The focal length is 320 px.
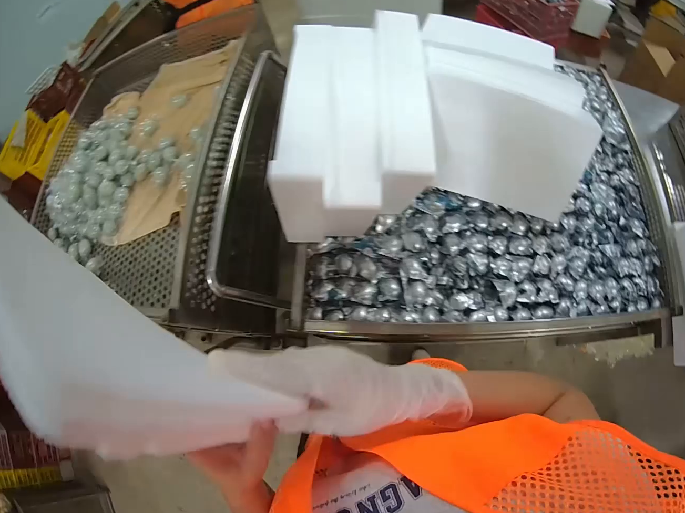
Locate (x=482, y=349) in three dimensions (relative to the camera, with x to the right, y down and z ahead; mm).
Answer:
(597, 407, 1265)

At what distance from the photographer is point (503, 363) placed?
1.255m

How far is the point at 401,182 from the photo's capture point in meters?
0.477

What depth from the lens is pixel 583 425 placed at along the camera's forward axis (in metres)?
0.182

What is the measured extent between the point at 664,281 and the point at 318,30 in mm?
997

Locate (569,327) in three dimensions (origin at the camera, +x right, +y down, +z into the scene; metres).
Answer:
(0.478, 0.154, 0.552)

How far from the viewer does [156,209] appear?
0.743 metres

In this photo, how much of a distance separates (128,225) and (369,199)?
716 millimetres

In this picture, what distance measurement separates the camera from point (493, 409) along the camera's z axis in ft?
0.943

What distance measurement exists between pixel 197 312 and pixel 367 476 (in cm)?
45.7

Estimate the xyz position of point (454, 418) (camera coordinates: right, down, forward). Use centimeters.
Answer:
(10.5, 15.8, 27.0)

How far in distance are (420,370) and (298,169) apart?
0.965ft

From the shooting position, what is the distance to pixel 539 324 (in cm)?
55.3

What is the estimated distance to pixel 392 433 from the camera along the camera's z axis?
29.4 cm

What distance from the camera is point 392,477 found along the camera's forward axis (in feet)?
0.698

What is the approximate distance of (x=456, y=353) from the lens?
1.337 meters

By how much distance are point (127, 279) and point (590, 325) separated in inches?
44.45

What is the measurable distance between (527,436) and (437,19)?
0.934m
